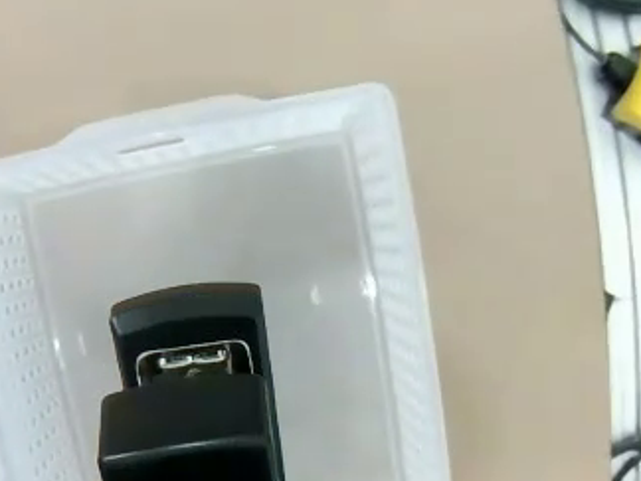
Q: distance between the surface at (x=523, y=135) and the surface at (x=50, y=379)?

~31.9 cm.

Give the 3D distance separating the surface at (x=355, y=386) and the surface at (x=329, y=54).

~19.4 cm.

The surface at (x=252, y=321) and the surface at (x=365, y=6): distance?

~31.9 cm.

